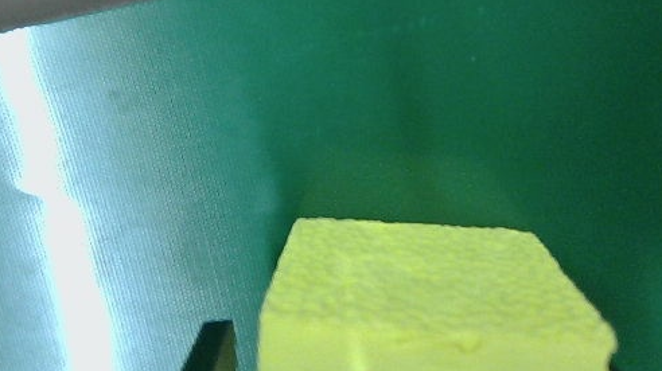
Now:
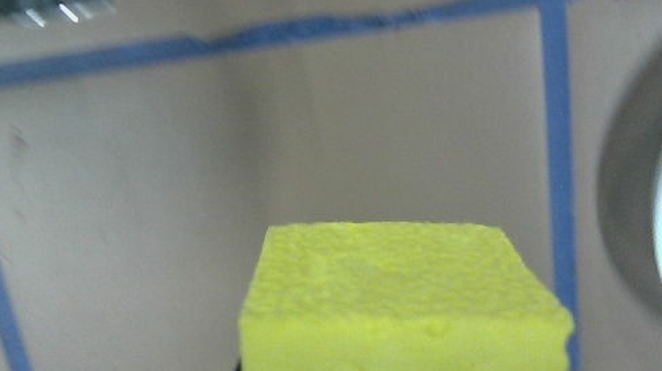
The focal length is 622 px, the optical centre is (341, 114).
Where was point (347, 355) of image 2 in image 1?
moved
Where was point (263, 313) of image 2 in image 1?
moved
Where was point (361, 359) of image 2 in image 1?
moved
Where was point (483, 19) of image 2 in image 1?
out of view
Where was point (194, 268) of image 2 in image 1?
out of view
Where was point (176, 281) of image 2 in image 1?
out of view
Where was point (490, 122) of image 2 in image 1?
out of view
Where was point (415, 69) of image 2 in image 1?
out of view
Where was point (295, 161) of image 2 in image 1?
out of view
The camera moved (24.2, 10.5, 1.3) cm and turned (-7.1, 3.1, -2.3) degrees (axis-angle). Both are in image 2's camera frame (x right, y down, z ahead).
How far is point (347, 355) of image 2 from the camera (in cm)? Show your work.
In image 1: it moved, so can't triangulate
Depth by eye ~ 11.0 cm
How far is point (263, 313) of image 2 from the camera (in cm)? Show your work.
In image 1: it moved, so can't triangulate
Depth by eye ~ 11.1 cm
